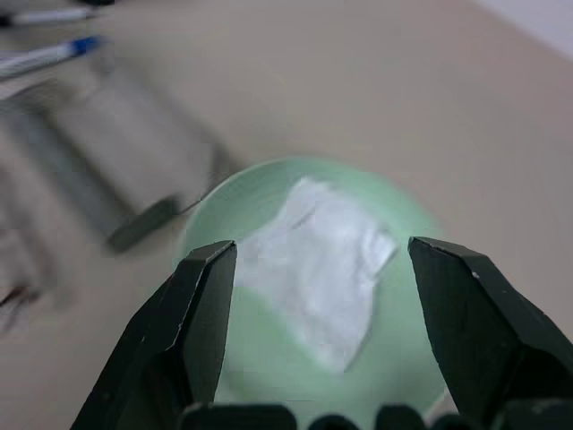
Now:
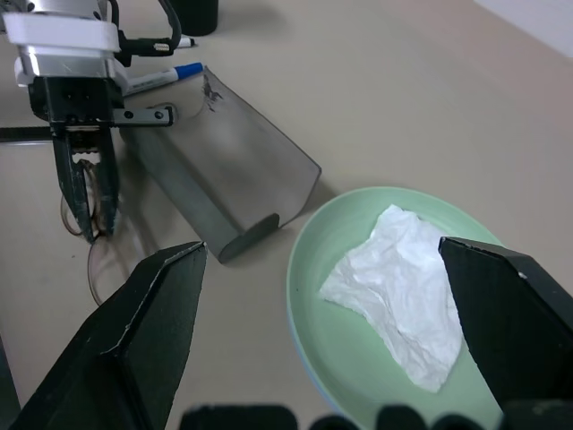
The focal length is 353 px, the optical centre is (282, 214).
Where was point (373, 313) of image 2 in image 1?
[279, 293]
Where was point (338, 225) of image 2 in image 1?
[243, 201]
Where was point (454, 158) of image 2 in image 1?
[377, 124]
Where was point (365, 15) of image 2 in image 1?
out of view
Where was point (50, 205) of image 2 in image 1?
out of view
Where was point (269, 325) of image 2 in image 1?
hidden
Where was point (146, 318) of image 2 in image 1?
on the gripper
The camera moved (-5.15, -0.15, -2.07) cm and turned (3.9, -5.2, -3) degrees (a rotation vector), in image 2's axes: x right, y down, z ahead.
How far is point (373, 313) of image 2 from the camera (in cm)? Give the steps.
Same point in image 1: (279, 293)
Lens distortion: small
Corrected for the turn = (279, 293) rotated by (-3.9, 5.2, 3) degrees = (306, 320)
Disparity in x = 306 - 373 = -67 px
Pixels from centre = 306 - 282 = 24 px
Depth = (focal length · move right - pixels from centre · move ahead) / disparity = (353 · (-5.15) - 24 · (-2.07)) / (-67) = (-1817.95 - (-49.68)) / (-67) = -1768.27 / (-67) = 26.4 cm
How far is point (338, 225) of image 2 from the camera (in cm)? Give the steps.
Same point in image 1: (243, 201)
Lens distortion: small
Corrected for the turn = (243, 201) rotated by (-3.9, 5.2, 3) degrees = (275, 224)
Disparity in x = 275 - 338 = -63 px
Pixels from centre = 275 - 282 = -7 px
Depth = (focal length · move right - pixels from centre · move ahead) / disparity = (353 · (-5.15) - (-7) · (-2.07)) / (-63) = (-1817.95 - 14.49) / (-63) = -1832.44 / (-63) = 29.1 cm
